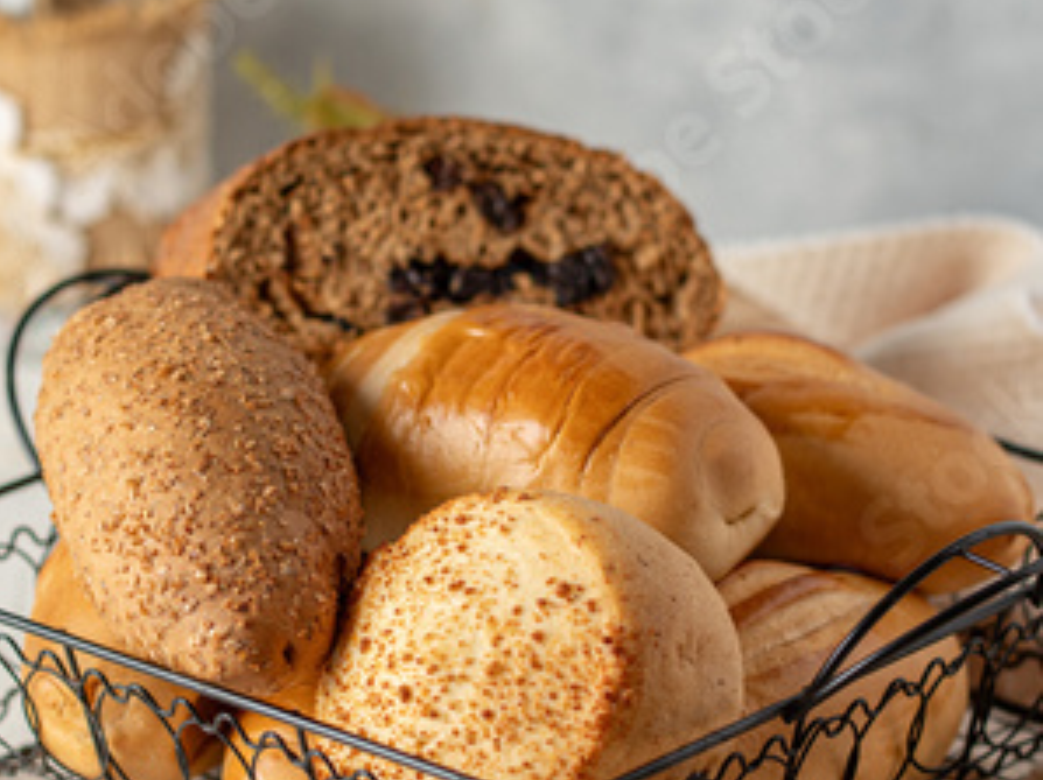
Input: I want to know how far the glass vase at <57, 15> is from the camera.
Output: roughly 91.8 cm
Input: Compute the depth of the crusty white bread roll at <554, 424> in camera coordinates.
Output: roughly 63.9 cm
